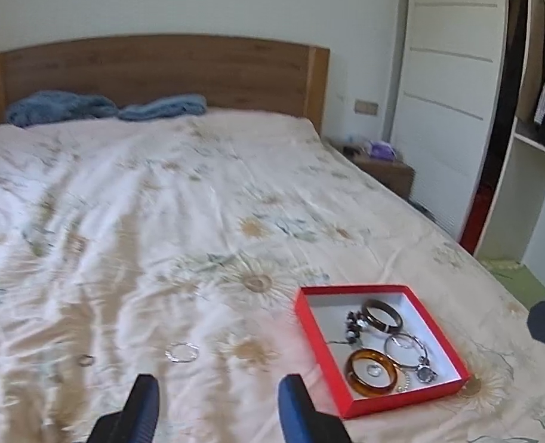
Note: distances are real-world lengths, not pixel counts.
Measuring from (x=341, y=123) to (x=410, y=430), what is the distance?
6.824 feet

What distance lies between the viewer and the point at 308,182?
3.732 feet

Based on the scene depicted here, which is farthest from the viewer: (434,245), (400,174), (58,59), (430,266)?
(400,174)

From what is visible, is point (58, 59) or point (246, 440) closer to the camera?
point (246, 440)

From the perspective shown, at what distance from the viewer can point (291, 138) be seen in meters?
1.604

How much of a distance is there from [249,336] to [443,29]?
2.001 m

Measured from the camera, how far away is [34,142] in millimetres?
1248

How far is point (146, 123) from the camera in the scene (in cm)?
144.5

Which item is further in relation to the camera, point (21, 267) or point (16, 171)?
point (16, 171)

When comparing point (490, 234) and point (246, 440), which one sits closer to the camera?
point (246, 440)

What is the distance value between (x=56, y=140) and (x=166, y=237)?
3.159 feet

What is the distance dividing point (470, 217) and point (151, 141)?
1.515 m

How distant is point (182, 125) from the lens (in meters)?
1.449

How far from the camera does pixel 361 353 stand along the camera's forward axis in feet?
1.553

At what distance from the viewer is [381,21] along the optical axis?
1.996 meters

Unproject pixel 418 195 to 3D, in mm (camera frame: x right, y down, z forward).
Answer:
(854, -176, 2039)

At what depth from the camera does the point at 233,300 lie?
0.540m

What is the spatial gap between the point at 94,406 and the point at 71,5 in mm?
1971

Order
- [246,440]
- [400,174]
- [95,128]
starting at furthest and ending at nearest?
1. [400,174]
2. [95,128]
3. [246,440]

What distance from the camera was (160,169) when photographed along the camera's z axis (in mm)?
1069

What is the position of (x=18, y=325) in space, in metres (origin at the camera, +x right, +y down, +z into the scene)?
(-0.344, 0.131, 0.398)

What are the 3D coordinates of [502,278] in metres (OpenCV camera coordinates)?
(1.182, 0.227, 1.594)

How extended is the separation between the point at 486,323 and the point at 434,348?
0.498 feet
